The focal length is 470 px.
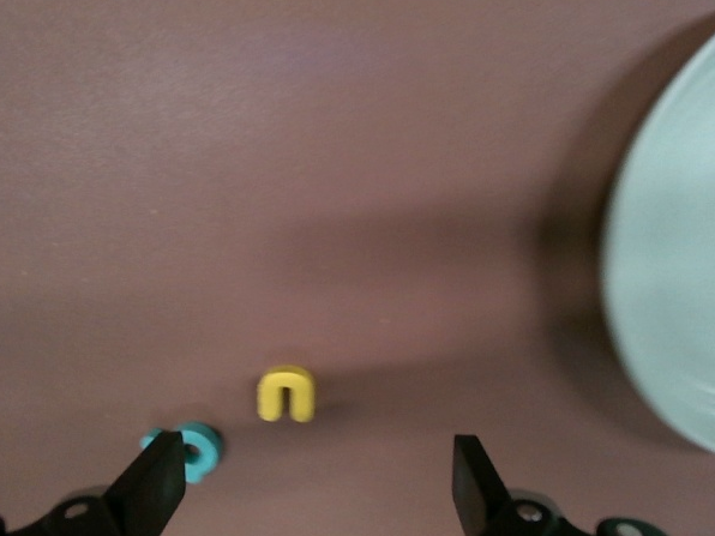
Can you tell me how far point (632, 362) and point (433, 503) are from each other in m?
0.114

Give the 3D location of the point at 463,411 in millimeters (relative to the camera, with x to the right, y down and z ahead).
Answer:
(49, 67, 214)

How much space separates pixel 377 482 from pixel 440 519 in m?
0.038

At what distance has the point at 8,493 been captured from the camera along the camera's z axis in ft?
0.720

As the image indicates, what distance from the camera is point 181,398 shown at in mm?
211

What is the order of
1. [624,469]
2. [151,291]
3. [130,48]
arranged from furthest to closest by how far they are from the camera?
[624,469]
[151,291]
[130,48]

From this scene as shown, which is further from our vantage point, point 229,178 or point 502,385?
point 502,385

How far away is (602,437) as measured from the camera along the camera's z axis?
21.8cm

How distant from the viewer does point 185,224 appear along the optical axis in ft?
0.637

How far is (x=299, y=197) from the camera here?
0.193 meters

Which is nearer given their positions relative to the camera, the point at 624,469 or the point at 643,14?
the point at 643,14

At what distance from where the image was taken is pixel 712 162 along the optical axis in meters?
0.189

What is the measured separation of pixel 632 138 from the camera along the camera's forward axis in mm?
190

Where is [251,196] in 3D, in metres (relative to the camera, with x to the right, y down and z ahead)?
(-0.044, -0.030, 0.193)

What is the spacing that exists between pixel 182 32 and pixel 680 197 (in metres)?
0.211

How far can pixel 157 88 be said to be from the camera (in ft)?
0.600

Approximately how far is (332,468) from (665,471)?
0.161m

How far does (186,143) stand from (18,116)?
68 mm

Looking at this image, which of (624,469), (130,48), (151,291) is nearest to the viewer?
(130,48)

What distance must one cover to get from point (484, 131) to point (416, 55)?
0.040m

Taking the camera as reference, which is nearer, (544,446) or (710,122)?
(710,122)

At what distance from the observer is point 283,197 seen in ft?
0.633

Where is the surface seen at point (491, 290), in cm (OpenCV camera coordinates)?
(5.8, 1.0, 20.2)
